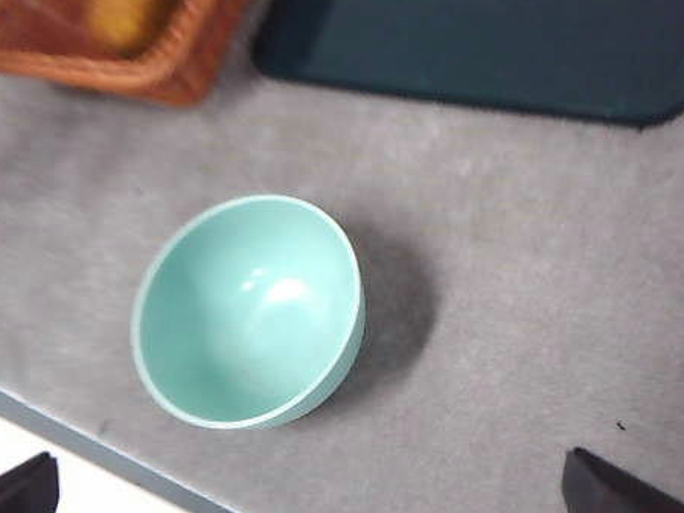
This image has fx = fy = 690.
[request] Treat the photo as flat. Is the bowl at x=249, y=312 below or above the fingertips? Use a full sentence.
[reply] In the photo, the bowl at x=249, y=312 is above the fingertips.
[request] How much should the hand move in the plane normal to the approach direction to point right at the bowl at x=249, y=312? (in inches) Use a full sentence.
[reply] In the tool frame, pointing the fingers straight at the bowl at x=249, y=312 calls for a shift of 1.4 in left and 2.7 in down.
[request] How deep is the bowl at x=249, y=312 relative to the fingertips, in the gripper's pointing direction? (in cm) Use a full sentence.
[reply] The axial distance from the jaws to the bowl at x=249, y=312 is 24.9 cm.
